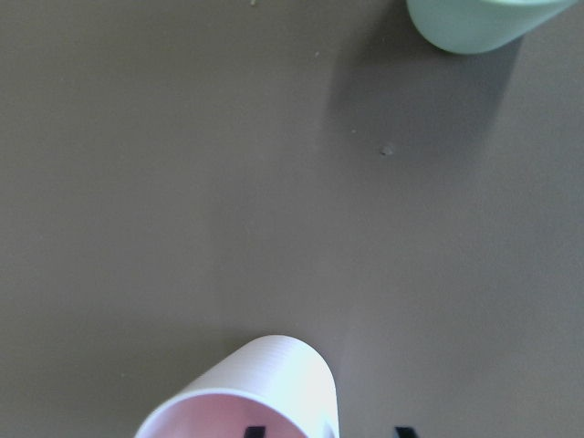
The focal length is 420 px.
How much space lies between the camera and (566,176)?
0.623 feet

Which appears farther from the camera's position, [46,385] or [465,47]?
[46,385]

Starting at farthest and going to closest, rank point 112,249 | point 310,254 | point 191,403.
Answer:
point 112,249
point 310,254
point 191,403

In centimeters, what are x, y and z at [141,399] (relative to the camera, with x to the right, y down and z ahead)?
(-8.6, 10.3, 23.9)

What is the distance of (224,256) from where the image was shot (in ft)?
0.733

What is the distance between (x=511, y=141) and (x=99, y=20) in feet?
0.721

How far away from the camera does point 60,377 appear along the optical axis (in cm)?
24.8

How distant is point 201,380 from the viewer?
15.7cm

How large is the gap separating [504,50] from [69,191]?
0.235 meters

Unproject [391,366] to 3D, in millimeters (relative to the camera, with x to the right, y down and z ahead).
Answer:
(49, 74, 211)

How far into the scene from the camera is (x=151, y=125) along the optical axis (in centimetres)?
22.6

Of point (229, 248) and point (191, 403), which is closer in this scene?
point (191, 403)

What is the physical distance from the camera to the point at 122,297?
23.6 centimetres

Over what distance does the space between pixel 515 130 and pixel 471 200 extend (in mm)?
37

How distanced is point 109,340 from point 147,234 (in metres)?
0.067

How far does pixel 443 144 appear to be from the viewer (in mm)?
199

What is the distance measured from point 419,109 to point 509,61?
0.145 feet

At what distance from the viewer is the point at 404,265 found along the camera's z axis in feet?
0.676

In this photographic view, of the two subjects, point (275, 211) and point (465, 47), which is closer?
point (465, 47)

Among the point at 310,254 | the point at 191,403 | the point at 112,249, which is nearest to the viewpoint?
the point at 191,403

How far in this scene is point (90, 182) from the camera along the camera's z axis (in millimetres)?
235

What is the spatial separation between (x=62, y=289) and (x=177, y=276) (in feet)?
0.237

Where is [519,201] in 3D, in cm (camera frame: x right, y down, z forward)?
(10.4, -0.8, 19.4)
